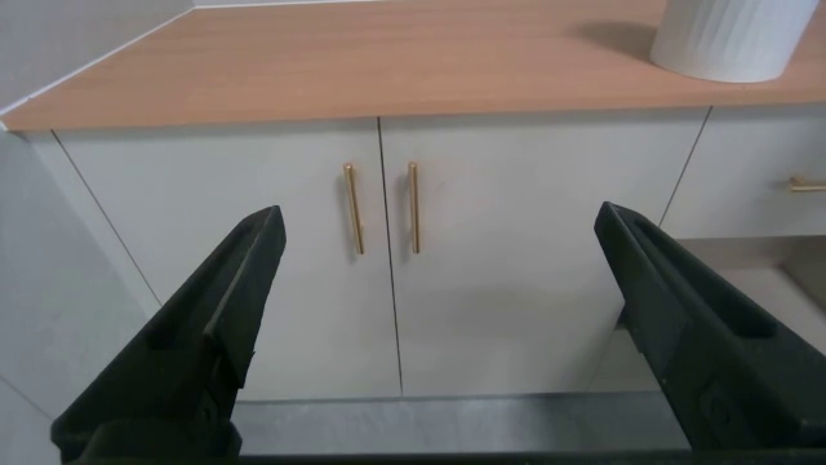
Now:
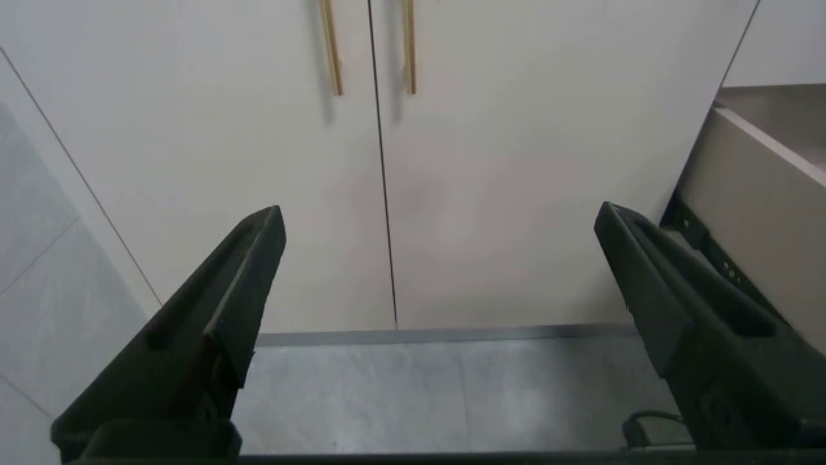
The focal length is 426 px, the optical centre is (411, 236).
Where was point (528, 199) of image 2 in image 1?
[510, 309]
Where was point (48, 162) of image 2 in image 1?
[127, 287]
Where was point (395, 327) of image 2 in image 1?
[400, 393]
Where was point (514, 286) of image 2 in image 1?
[500, 366]
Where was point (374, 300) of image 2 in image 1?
[383, 376]
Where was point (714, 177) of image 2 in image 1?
hidden
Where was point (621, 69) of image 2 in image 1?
[580, 228]
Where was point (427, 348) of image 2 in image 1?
[428, 406]
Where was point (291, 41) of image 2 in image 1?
[324, 215]
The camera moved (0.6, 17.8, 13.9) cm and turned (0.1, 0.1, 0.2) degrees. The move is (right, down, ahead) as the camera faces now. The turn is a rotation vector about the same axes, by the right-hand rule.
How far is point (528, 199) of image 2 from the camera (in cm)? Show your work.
Match in image 1: (510, 309)
Lens distortion: small
Without the rotation = (510, 309) rotated by (-0.1, -0.1, -0.2) degrees = (510, 309)
Disparity in y = 309 - 199 = 110 px
Pixels from centre = 309 - 236 = 73 px
Depth = (focal length · move down - pixels from centre · move ahead) / disparity = (426 · 17.8 - 73 · 13.9) / 110 = (7582.8 - 1014.7) / 110 = 6568.1 / 110 = 59.7 cm
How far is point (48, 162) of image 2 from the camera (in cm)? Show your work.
Match in image 1: (127, 287)
Lens distortion: small
Without the rotation = (127, 287) rotated by (-0.1, -0.1, -0.2) degrees = (126, 289)
Disparity in y = 289 - 162 = 127 px
Pixels from centre = 289 - 236 = 53 px
Depth = (focal length · move down - pixels from centre · move ahead) / disparity = (426 · 17.8 - 53 · 13.9) / 127 = (7582.8 - 736.7) / 127 = 6846.1 / 127 = 53.9 cm
